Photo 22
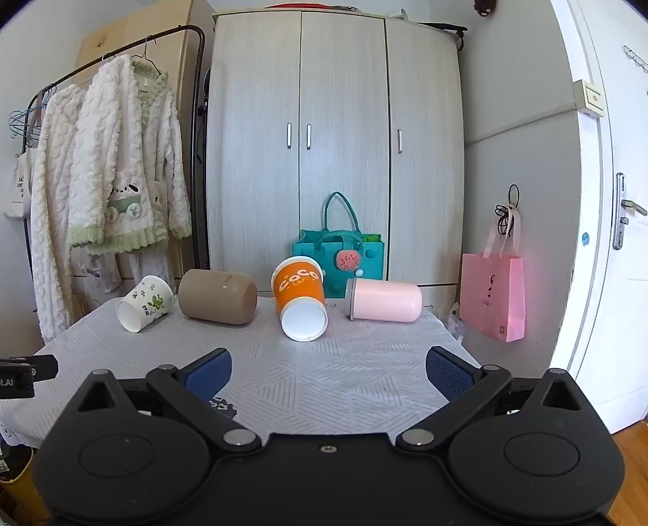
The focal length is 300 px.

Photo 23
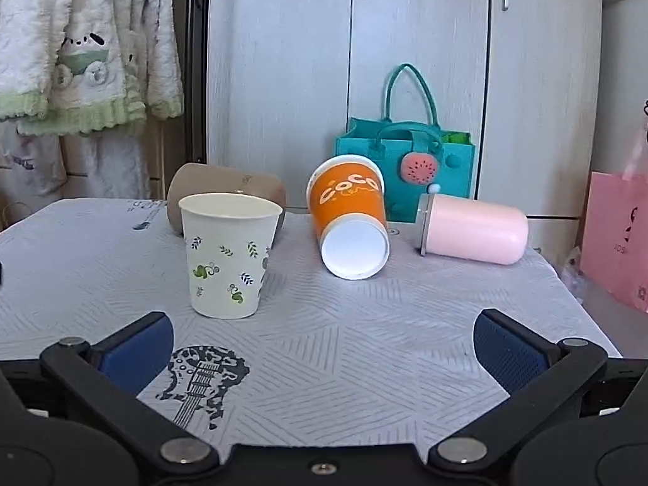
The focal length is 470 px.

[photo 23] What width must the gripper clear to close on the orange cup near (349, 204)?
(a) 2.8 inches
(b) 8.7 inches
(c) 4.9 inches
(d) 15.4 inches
(a) 2.8 inches
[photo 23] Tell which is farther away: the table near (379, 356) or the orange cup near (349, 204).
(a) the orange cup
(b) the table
(a) the orange cup
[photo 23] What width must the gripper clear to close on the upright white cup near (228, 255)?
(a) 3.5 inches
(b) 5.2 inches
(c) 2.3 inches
(c) 2.3 inches
